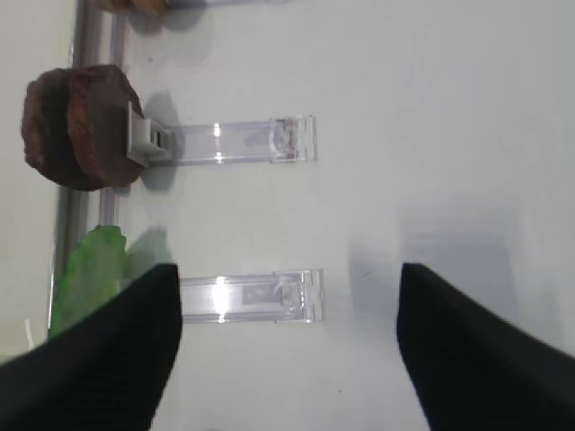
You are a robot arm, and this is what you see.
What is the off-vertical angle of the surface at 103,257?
3 degrees
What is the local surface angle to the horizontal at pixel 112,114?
87 degrees
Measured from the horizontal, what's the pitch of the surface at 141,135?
3 degrees
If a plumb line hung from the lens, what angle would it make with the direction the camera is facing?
11 degrees
